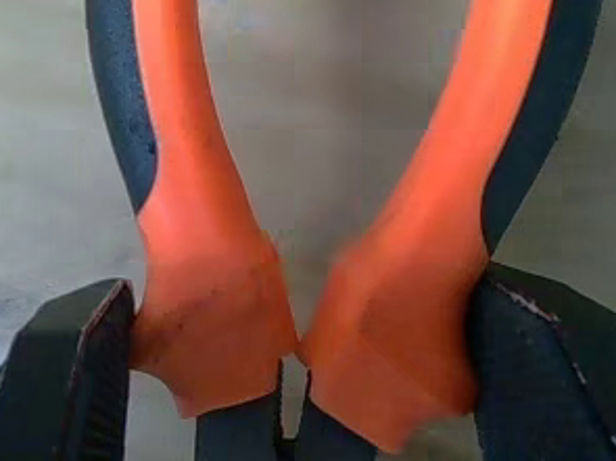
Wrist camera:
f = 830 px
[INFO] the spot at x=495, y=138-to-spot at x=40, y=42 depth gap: 0.047 m
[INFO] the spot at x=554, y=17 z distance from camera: 0.081 m
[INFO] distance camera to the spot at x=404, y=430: 0.092 m
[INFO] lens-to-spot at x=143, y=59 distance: 0.083 m
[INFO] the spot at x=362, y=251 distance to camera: 0.090 m
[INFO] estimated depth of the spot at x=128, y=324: 0.094 m
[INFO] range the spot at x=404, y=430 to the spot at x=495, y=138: 0.033 m
